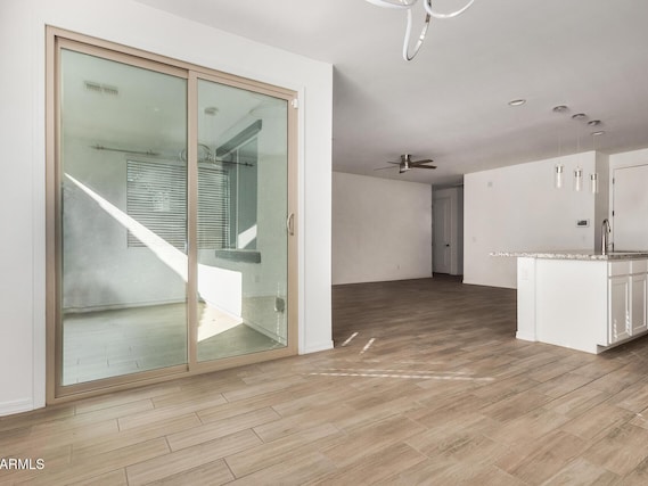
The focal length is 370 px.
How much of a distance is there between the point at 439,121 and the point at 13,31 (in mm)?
4372

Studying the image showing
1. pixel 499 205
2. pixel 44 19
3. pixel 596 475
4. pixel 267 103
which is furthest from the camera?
pixel 499 205

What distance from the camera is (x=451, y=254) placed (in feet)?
34.5

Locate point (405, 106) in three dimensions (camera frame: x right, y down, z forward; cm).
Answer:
(98, -163, 438)

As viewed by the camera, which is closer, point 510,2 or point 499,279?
point 510,2

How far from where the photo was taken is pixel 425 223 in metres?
10.0

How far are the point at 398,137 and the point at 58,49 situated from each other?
14.4 feet

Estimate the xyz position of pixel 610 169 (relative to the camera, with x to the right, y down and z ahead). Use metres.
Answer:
(5.24, -1.35, 6.65)

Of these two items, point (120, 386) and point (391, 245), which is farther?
point (391, 245)

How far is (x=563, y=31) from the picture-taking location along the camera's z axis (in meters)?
2.76

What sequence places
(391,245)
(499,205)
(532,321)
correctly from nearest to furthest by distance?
(532,321) → (499,205) → (391,245)

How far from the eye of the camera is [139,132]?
2.61 meters

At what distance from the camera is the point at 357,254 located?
8796mm

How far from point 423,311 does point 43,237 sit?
4.43 meters

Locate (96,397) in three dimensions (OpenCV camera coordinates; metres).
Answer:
(-1.48, 1.01, 2.41)

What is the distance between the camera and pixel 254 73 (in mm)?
3005

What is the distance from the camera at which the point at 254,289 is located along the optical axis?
124 inches

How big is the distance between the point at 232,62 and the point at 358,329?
296 centimetres

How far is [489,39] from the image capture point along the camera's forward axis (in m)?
2.89

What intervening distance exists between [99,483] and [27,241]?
147 centimetres

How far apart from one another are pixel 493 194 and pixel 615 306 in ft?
16.9

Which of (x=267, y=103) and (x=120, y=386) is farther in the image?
(x=267, y=103)

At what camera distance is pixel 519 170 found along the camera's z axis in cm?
749
